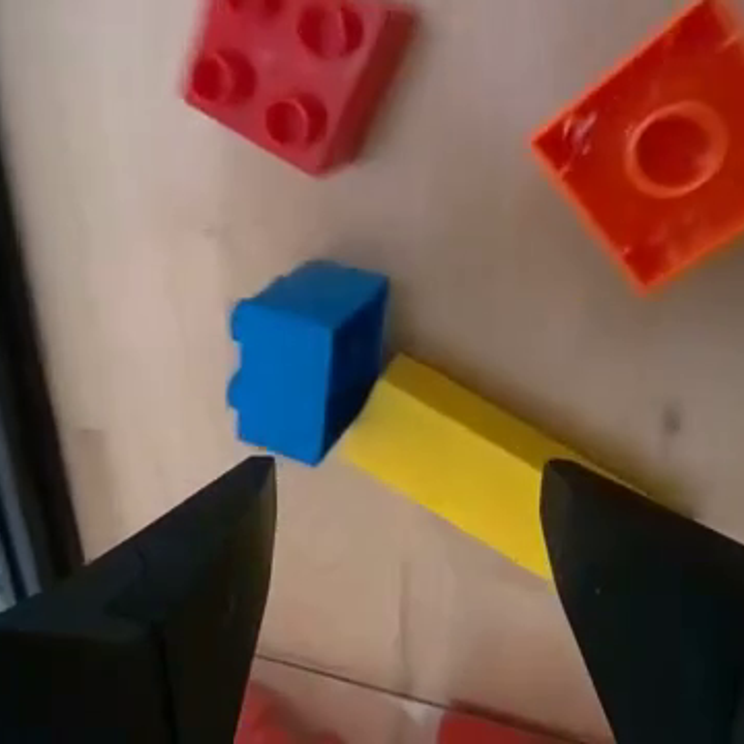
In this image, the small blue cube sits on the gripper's left.
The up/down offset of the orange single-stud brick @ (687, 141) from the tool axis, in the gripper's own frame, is 2.2 inches up.
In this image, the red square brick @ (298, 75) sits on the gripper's left.
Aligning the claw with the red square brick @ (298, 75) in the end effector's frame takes 0.8 inches left and 2.6 inches up.
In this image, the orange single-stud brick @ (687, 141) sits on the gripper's right.
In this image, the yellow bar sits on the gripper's right.
